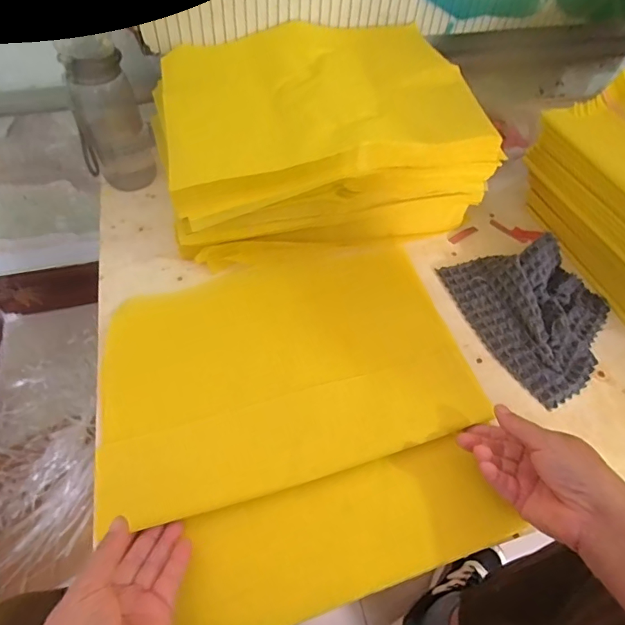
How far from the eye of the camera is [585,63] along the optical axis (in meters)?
0.897

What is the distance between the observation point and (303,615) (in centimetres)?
35.0

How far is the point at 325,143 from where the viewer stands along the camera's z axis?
453 mm

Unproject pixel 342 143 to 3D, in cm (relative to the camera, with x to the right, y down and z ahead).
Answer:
(3.1, -17.3, 44.8)

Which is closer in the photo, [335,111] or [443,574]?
[335,111]

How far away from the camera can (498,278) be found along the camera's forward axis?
51.9cm

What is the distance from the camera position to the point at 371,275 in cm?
52.2

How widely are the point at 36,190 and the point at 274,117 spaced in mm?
539

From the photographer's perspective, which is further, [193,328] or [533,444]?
[193,328]

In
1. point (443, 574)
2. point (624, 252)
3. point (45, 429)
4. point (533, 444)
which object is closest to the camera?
point (533, 444)

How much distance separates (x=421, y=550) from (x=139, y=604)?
0.220m

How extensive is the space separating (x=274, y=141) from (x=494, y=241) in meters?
0.317

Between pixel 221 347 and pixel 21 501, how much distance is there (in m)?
0.538

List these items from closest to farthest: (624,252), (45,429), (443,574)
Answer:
1. (624,252)
2. (443,574)
3. (45,429)

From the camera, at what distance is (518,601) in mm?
504

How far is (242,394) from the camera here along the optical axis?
443 millimetres

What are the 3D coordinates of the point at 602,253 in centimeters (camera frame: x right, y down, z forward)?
(33.2, -6.7, 50.3)

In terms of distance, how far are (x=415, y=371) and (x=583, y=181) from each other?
28.6 centimetres

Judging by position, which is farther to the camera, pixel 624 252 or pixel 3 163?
pixel 3 163

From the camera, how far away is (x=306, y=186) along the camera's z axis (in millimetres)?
458

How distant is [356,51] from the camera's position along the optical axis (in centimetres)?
56.1

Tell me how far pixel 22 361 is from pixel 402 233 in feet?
2.743

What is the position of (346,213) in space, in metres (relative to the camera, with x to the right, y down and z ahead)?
(0.041, -0.119, 0.527)
